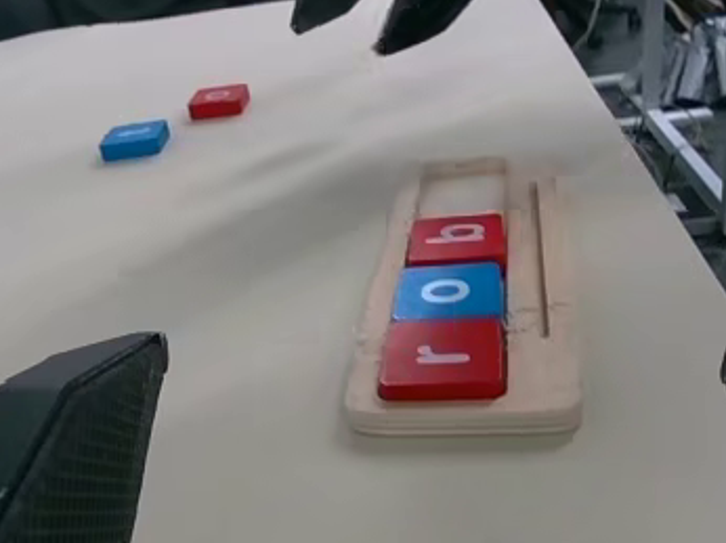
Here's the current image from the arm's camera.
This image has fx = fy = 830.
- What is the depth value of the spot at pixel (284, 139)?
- 420 mm.
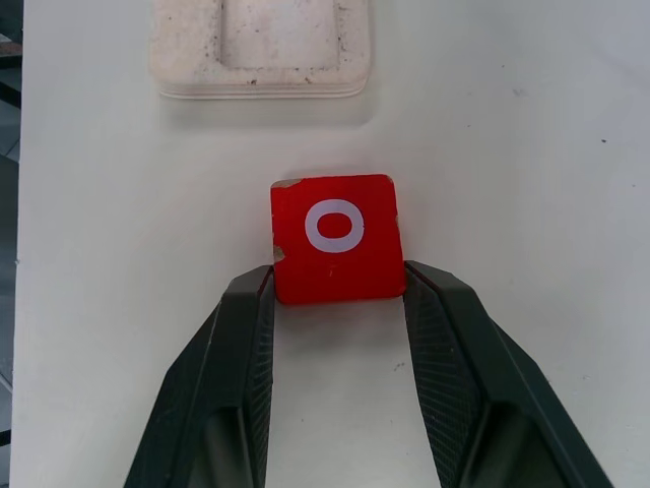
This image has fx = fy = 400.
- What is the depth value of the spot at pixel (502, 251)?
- 110 mm.
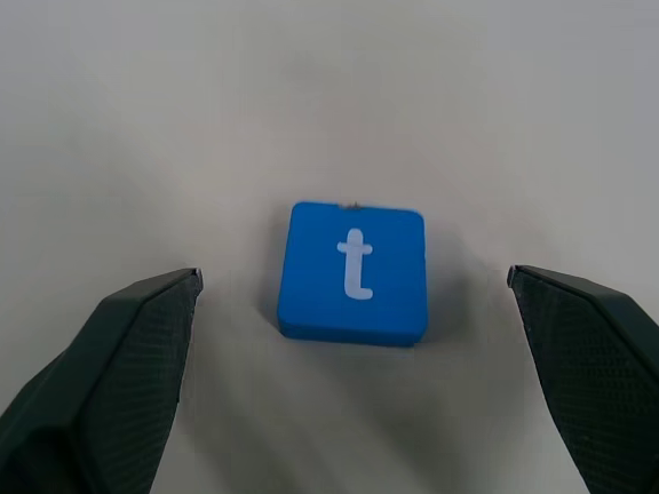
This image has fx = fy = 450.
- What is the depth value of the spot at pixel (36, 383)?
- 63 mm.
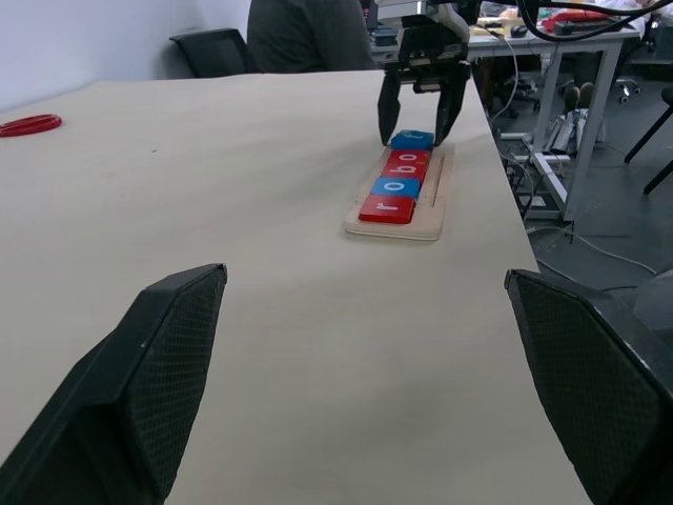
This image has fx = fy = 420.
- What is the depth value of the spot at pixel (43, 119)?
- 578 mm.
